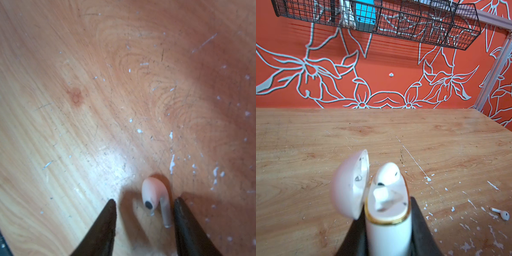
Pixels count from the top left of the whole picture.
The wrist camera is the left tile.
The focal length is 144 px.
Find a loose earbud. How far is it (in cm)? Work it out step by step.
Position in the image: (152, 190)
Edges: (143, 204), (169, 200)
Size in the image = √((169 − 143)² + (204 − 200)²) = 26 px
Physical size ≈ 1.8 cm
Distance = focal length × physical size ÷ size in the image = 144 × 1.8 ÷ 26 = 10.0 cm
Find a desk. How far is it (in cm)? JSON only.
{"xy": [100, 88], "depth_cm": 11.5}
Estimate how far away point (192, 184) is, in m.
0.10
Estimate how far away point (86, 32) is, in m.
0.12
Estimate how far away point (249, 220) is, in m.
0.09
